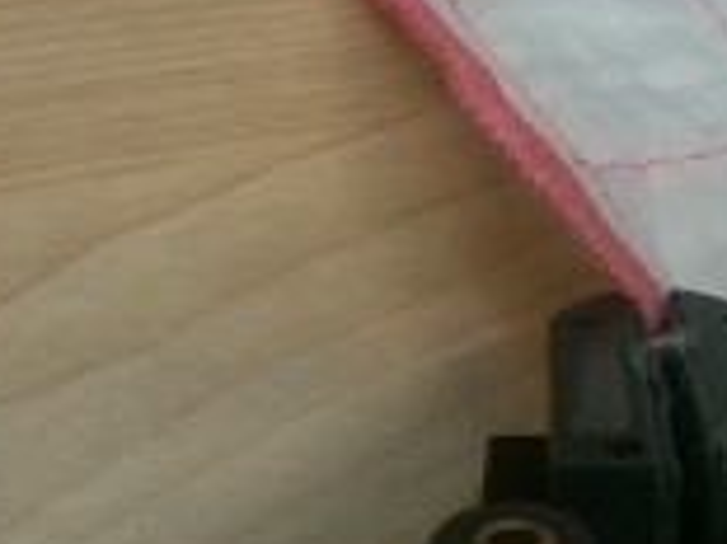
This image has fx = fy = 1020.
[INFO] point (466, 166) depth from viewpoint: 12.7 centimetres.
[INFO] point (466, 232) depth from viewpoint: 12.3 centimetres.
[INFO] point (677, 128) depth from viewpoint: 11.8 centimetres.
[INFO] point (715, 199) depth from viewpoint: 11.1 centimetres.
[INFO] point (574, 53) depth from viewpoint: 12.8 centimetres.
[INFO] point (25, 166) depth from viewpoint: 12.8 centimetres.
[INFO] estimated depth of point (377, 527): 10.5 centimetres.
